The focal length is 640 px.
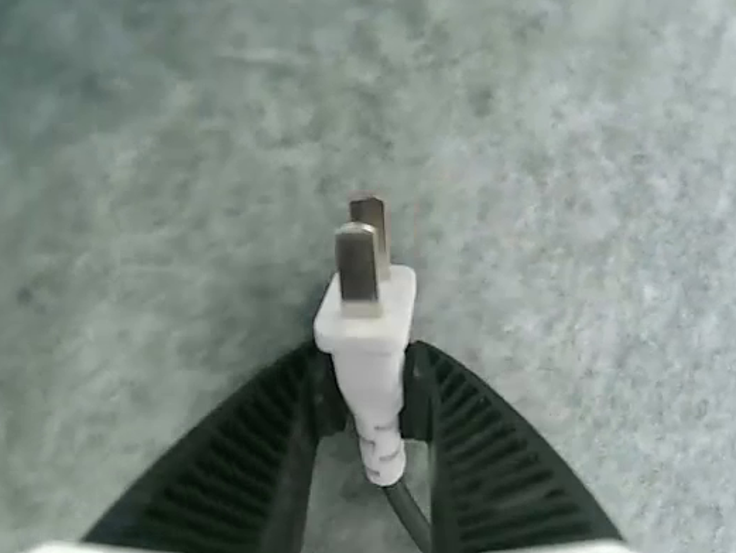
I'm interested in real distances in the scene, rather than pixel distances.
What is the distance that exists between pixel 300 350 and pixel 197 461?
3.0cm

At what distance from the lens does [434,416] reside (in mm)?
105

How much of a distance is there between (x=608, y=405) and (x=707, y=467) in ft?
0.140

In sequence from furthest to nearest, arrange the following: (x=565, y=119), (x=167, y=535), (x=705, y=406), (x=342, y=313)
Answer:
(x=705, y=406) > (x=565, y=119) > (x=342, y=313) > (x=167, y=535)

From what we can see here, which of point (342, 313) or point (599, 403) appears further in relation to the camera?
point (599, 403)

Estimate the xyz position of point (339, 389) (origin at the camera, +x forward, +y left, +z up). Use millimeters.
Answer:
(119, 5, -21)

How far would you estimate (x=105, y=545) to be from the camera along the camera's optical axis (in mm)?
83

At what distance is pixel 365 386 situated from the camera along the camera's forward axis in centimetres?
11.4

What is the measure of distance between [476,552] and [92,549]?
0.047 m

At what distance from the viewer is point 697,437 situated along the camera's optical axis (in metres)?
0.168

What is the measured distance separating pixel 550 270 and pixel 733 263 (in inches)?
2.05

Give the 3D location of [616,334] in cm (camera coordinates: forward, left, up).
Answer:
(15.3, -6.1, -1.4)

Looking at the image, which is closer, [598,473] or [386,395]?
[386,395]

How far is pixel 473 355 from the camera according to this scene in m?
0.152

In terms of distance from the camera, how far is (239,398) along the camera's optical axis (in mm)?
107

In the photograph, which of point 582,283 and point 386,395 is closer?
point 386,395

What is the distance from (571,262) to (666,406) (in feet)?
0.154

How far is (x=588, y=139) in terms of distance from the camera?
14.7 centimetres

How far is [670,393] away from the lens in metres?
0.161

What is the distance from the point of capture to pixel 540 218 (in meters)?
0.150

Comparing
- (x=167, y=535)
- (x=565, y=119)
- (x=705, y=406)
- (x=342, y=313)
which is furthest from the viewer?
(x=705, y=406)

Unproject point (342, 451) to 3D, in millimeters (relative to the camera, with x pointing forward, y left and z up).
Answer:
(147, 6, -40)

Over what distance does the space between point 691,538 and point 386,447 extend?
10.6cm
